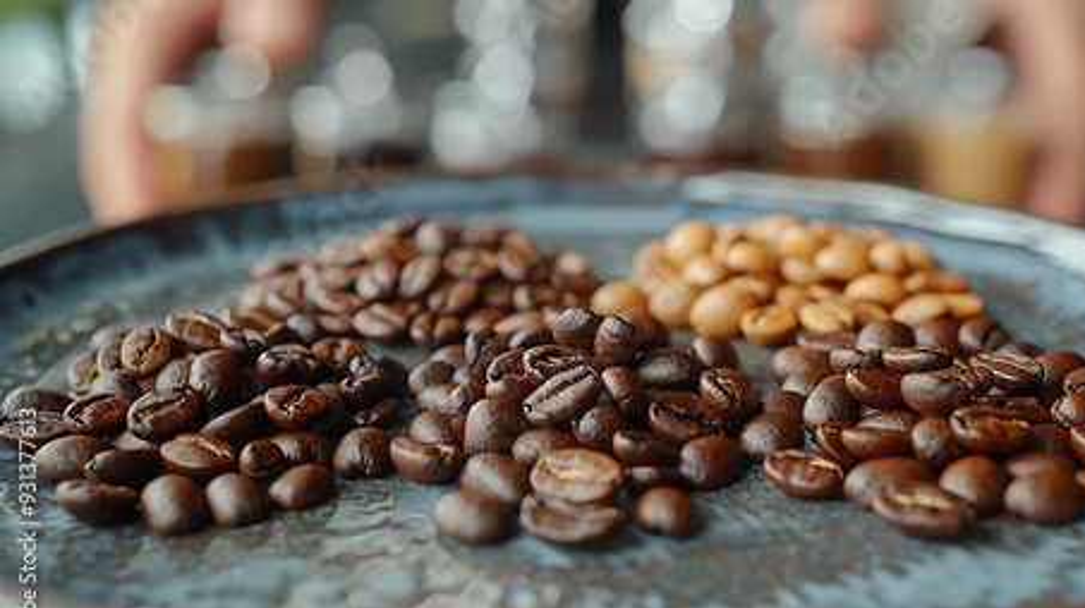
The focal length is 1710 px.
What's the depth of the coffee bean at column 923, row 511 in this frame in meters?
0.199 meters
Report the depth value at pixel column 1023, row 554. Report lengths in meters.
0.194 meters
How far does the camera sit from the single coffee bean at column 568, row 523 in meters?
0.199 meters
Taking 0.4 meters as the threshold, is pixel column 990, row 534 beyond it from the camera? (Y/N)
N
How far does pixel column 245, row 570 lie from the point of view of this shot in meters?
0.194 meters
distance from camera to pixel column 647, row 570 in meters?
0.193 meters
